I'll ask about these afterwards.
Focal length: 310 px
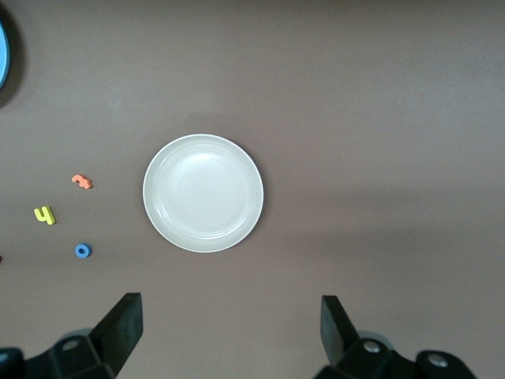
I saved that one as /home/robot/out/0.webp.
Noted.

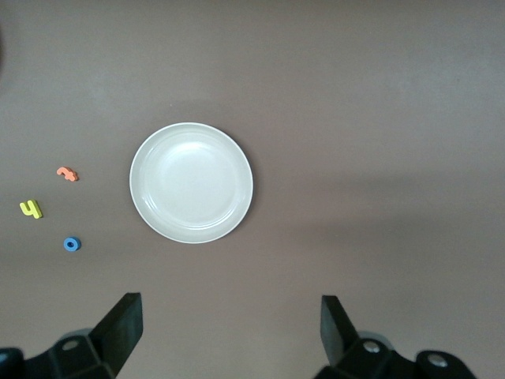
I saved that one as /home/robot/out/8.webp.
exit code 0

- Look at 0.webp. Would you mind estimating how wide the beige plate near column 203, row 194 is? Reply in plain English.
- Just about 20.0 centimetres.
